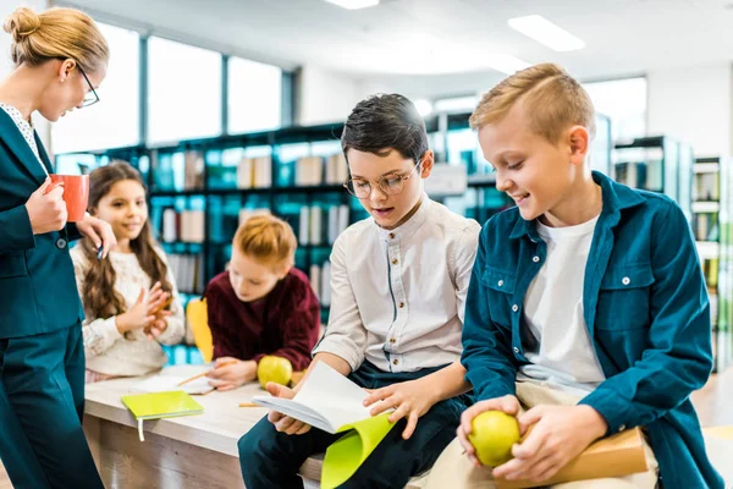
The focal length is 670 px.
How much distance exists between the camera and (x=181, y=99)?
7723 mm

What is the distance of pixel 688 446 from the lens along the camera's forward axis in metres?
1.23

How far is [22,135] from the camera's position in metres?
1.62

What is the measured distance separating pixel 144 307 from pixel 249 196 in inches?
146

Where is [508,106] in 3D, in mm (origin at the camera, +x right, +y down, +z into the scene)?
(262, -253, 1241)

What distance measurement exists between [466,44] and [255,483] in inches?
288

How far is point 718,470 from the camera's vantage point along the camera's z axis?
1494 millimetres

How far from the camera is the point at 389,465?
4.48 feet

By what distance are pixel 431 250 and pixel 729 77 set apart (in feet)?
27.1

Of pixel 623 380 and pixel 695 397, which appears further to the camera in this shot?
pixel 695 397

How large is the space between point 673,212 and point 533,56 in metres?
7.55

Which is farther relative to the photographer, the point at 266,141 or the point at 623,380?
the point at 266,141

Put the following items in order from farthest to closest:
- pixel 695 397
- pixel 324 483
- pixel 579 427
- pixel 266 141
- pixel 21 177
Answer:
pixel 266 141
pixel 695 397
pixel 21 177
pixel 324 483
pixel 579 427

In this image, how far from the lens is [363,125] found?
156 centimetres

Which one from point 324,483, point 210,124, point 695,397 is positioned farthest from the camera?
point 210,124

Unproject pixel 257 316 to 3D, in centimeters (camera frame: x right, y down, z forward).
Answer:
(-38, 25, 232)

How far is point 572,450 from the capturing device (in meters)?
1.10

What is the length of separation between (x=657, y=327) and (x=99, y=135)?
648 centimetres

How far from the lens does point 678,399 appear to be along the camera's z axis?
3.82 ft

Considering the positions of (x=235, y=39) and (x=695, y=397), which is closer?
(x=695, y=397)

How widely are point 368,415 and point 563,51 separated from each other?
7.68 metres

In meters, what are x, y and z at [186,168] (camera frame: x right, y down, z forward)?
(-1.61, -0.68, 6.02)

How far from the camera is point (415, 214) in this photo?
1.69 metres
